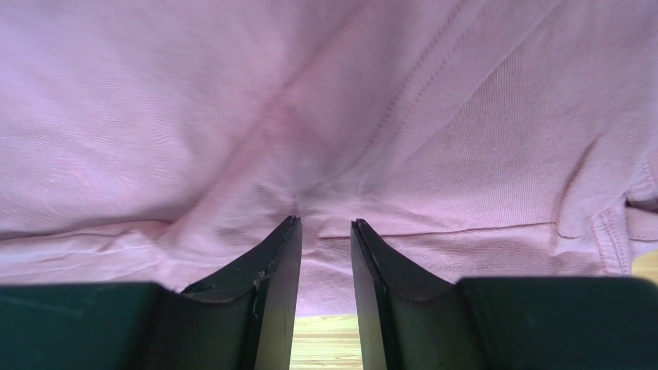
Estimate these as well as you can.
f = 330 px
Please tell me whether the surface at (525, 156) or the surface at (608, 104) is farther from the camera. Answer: the surface at (525, 156)
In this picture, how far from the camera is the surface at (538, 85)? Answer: 0.106 metres
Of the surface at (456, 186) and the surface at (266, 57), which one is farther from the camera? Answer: the surface at (456, 186)
